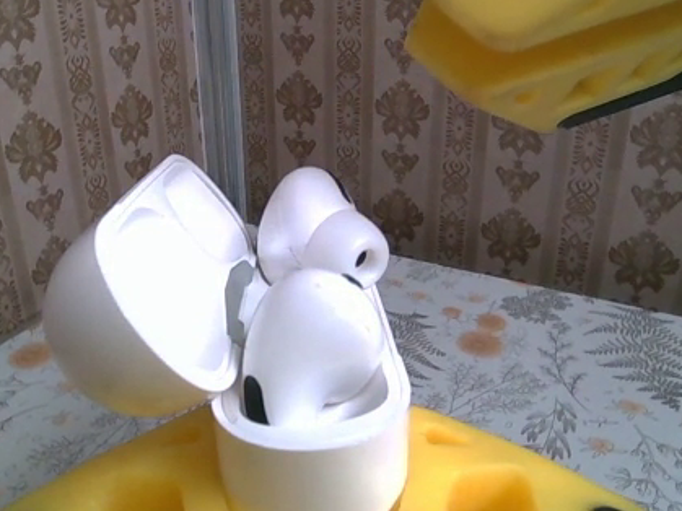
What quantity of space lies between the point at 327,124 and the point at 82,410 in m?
0.459

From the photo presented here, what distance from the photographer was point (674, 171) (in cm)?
64.8

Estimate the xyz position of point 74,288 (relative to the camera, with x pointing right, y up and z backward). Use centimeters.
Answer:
(-2.4, -0.3, -5.6)

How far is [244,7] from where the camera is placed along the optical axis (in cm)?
78.6

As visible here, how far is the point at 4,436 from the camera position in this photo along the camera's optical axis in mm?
478

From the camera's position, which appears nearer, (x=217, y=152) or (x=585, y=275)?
(x=585, y=275)

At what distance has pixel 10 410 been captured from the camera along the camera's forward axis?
1.654 feet

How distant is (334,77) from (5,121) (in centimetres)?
37.8

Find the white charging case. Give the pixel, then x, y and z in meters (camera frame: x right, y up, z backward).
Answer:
(305, 445), at (-0.003, -0.017, -0.059)

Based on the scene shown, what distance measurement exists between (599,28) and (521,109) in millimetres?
16

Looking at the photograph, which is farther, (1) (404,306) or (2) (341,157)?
(2) (341,157)

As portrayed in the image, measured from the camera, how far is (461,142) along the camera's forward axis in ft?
2.405

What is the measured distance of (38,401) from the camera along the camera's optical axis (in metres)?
0.515

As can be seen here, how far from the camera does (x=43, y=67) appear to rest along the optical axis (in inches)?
23.83

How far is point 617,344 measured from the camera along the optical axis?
599 millimetres

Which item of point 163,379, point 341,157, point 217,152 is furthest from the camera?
point 217,152

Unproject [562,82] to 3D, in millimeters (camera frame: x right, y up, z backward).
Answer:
(33, 26, -95)

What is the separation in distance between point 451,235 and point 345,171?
6.17 inches
